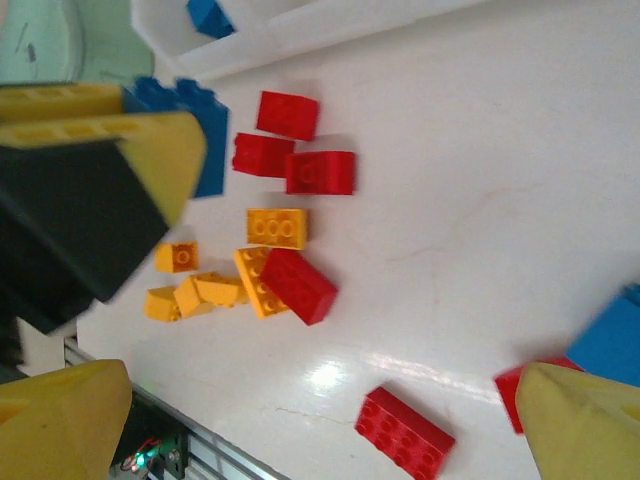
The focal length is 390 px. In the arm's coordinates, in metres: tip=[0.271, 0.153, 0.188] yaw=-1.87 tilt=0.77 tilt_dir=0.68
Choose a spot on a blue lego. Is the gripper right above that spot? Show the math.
Blue lego: pixel (147, 95)
Where the gripper would land: (510, 281)
Gap right in the image ≈ -0.084 m
Gap up in the image ≈ 0.083 m
Image right, in the arm's axes = (cos(yaw), sin(yaw)) = (cos(-1.87), sin(-1.87)) = (-0.295, -0.956)
Image up, in the arm's axes = (-sin(yaw), cos(yaw)) = (0.956, -0.295)
Move = gap right × image right + gap up × image up = -0.084 × (-0.295, -0.956) + 0.083 × (0.956, -0.295) = (0.104, 0.056) m
Target = tip + move = (0.271, 0.153) + (0.104, 0.056) = (0.375, 0.209) m
Length of the move = √(0.104² + 0.056²) = 0.118 m
Lined up (within 0.02 m)? 0.118 ≥ 0.02, so no
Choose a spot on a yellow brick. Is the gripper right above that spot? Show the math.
Yellow brick: pixel (250, 260)
Where the gripper would land: (510, 281)
Gap right in the image ≈ -0.204 m
Gap up in the image ≈ -0.001 m
Image right, in the arm's axes = (cos(yaw), sin(yaw)) = (cos(-1.87), sin(-1.87)) = (-0.295, -0.956)
Image up, in the arm's axes = (-sin(yaw), cos(yaw)) = (0.956, -0.295)
Move = gap right × image right + gap up × image up = -0.204 × (-0.295, -0.956) + (-0.001) × (0.956, -0.295) = (0.059, 0.195) m
Target = tip + move = (0.271, 0.153) + (0.059, 0.195) = (0.330, 0.348) m
Length of the move = √(0.059² + 0.195²) = 0.204 m
Lined up (within 0.02 m)? 0.204 ≥ 0.02, so no
